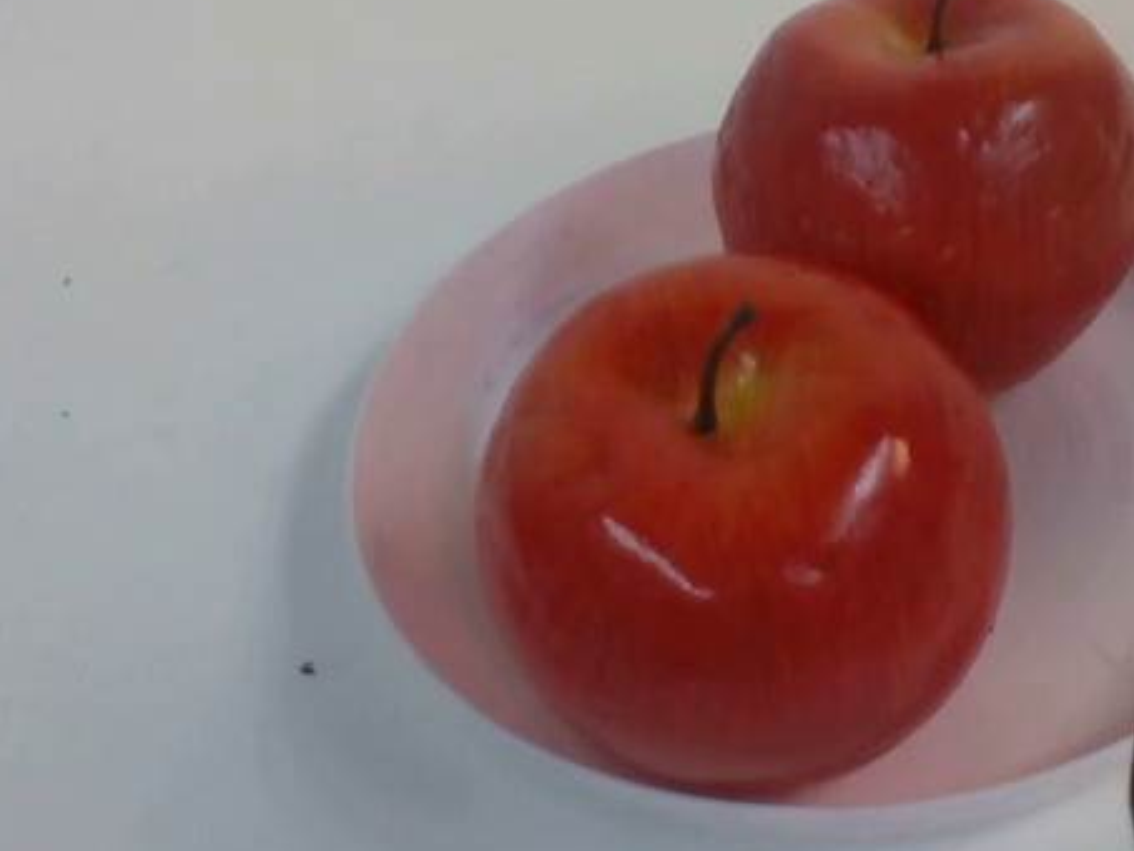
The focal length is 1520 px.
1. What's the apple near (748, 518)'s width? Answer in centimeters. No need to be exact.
roughly 8 cm
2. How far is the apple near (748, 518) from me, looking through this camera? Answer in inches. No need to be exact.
About 8 in.
